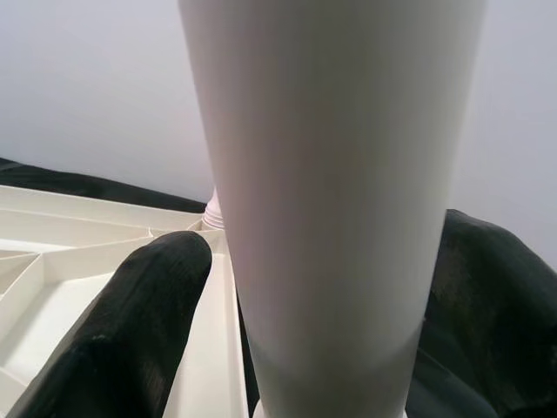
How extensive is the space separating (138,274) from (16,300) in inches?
10.22

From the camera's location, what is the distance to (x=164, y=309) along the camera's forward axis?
0.224 ft

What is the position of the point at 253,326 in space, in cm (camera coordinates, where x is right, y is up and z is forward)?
(-0.6, -2.5, 7.0)

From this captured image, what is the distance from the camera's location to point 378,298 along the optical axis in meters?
0.06

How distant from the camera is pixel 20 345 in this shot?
0.23 metres

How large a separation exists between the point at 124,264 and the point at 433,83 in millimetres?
68

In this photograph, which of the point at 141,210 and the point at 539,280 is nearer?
the point at 539,280

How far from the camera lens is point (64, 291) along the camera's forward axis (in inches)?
11.57

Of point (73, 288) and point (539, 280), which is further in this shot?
point (73, 288)

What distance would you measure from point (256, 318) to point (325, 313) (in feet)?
0.05

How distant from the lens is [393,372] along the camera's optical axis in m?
0.07

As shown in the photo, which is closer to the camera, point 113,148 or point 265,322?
point 265,322

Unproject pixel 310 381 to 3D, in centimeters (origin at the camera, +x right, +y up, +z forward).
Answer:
(0.6, -3.6, 7.0)

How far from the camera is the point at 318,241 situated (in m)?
0.05

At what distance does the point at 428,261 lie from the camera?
65 millimetres

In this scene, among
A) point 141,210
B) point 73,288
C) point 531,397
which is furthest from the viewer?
point 141,210

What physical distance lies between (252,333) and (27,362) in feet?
0.76

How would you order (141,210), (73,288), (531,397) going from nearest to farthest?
(531,397) < (73,288) < (141,210)

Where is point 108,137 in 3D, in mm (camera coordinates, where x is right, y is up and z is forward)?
(-220, 84, 441)

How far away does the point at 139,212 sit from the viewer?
17.18 inches

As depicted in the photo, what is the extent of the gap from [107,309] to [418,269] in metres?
0.06

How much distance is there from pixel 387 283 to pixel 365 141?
0.03 m

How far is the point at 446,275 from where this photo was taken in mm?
75
